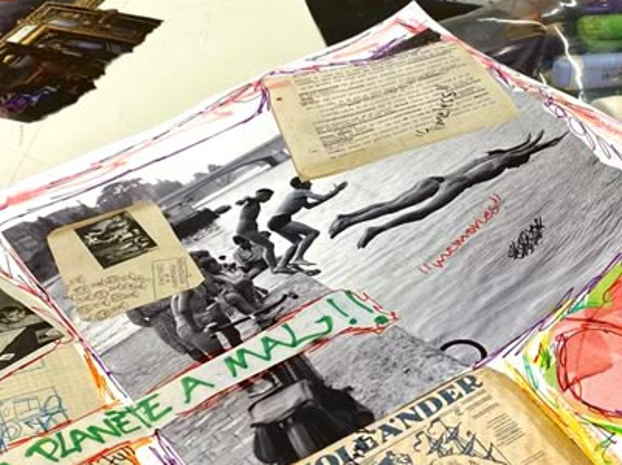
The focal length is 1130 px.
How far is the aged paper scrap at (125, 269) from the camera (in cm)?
47.0
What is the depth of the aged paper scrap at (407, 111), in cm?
56.9
